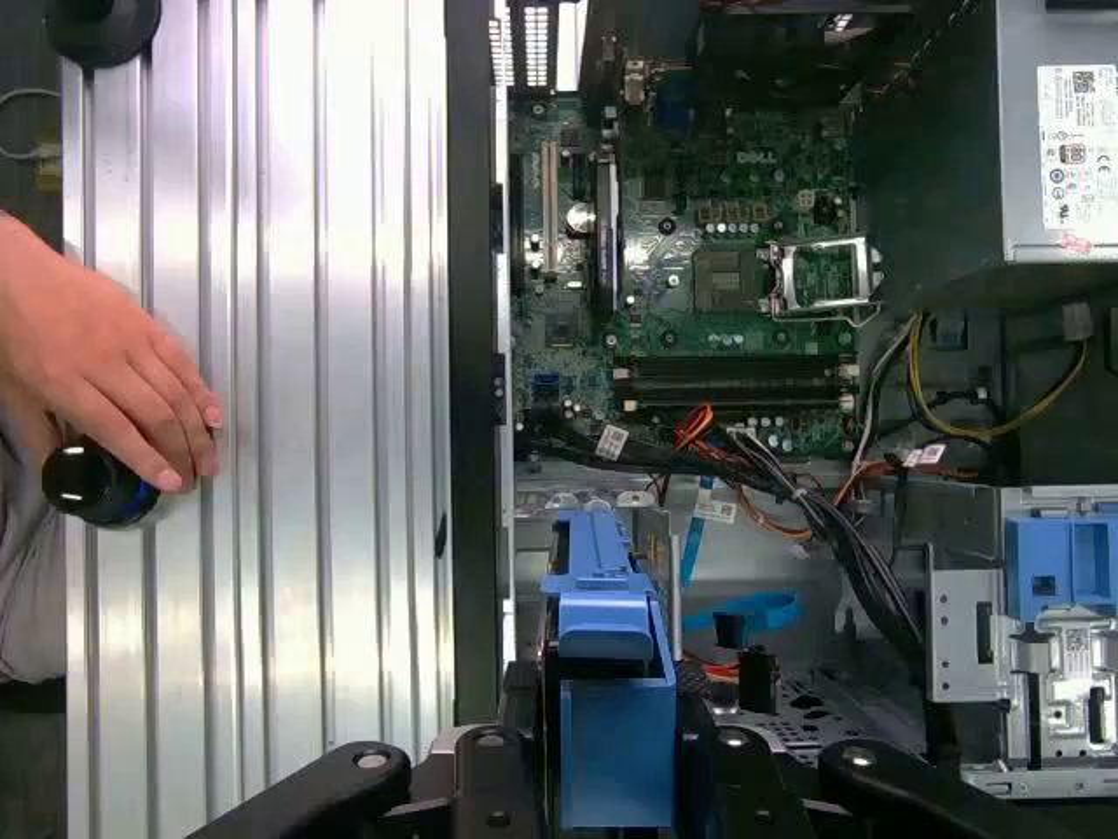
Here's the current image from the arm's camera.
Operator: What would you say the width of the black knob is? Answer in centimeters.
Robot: 4.1 centimetres
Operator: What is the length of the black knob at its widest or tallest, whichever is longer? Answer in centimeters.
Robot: 6.4 centimetres
